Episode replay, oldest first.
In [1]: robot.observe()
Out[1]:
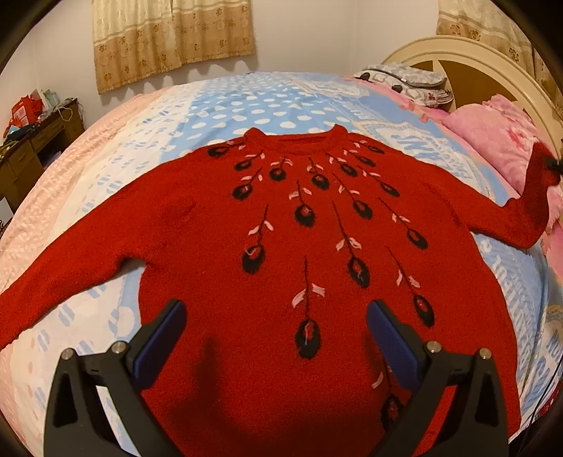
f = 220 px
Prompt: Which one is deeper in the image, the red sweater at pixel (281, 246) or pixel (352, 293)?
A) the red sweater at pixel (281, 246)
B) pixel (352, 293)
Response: A)

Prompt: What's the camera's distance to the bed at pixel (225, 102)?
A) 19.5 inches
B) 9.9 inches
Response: A)

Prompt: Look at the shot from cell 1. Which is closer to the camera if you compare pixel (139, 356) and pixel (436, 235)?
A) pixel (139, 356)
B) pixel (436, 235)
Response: A)

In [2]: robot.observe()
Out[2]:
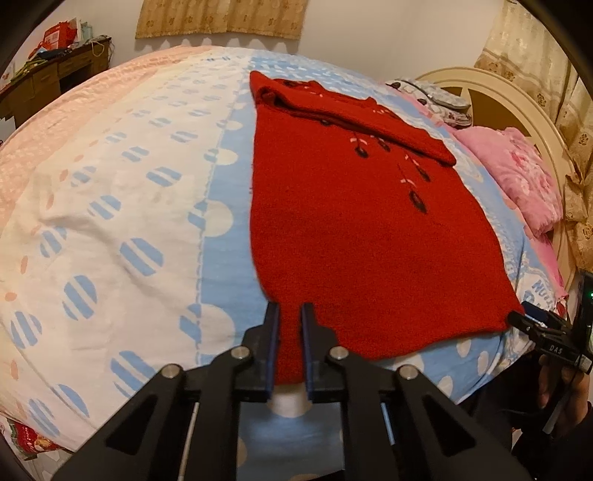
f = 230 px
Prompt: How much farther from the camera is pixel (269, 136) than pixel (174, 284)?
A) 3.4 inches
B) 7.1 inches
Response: A)

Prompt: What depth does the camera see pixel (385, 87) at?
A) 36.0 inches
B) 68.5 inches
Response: A)

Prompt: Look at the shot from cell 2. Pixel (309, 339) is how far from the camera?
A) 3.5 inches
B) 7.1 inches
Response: A)

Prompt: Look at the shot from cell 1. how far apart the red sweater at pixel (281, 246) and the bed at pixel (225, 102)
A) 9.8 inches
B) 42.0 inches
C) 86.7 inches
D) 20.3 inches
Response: D)

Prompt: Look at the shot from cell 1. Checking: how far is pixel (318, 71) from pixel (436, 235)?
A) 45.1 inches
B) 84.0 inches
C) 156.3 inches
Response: B)

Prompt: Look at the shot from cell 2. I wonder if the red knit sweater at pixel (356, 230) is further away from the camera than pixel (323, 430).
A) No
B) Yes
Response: B)

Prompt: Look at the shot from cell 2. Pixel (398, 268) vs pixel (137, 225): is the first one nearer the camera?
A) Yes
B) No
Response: B)

